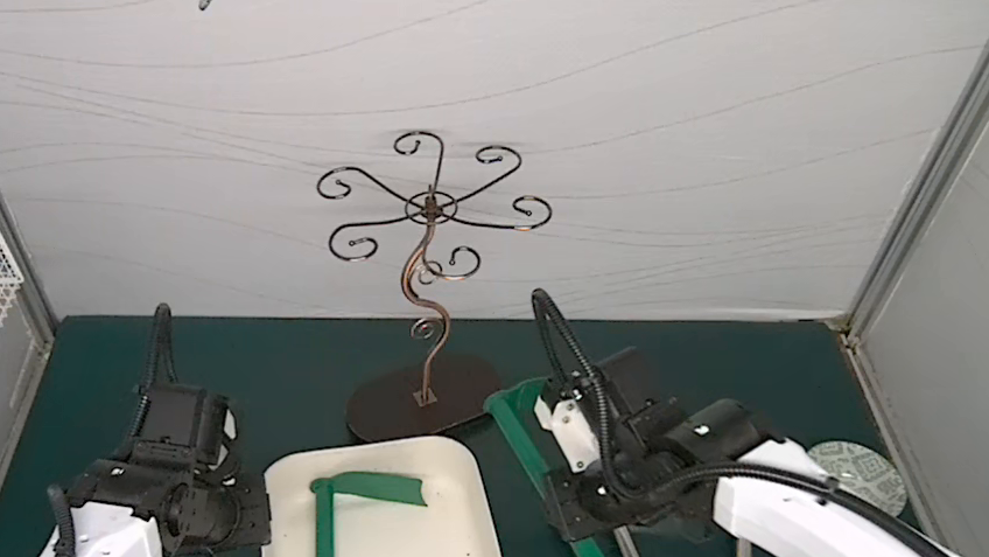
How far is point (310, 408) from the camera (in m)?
1.124
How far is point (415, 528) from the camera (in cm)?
102.3
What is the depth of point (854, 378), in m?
1.195
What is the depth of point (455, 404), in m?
1.125
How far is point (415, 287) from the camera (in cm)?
98.5
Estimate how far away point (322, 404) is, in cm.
112.4
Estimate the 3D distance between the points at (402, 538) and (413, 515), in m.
0.031
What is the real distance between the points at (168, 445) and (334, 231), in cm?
30.9
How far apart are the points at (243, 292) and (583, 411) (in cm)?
67.7
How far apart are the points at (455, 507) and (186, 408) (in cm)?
44.6
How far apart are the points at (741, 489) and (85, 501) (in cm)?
44.2
